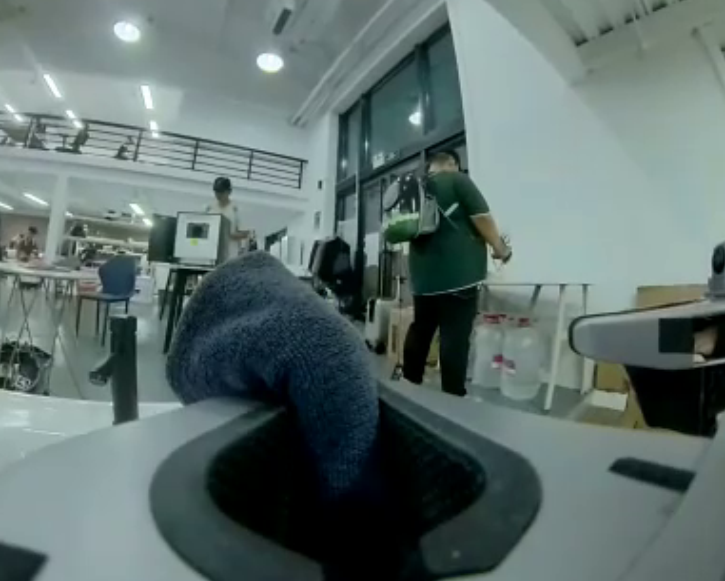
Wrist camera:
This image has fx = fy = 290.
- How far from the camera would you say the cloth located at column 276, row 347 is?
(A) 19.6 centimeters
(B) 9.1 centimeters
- (B)
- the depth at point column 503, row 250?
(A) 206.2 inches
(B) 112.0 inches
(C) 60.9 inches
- (C)
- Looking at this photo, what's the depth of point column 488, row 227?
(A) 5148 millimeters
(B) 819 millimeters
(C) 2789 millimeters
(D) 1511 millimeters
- (D)
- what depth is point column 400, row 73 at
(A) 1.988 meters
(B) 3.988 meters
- (B)
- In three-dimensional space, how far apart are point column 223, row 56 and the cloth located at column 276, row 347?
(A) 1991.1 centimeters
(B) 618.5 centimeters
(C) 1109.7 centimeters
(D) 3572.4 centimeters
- (B)
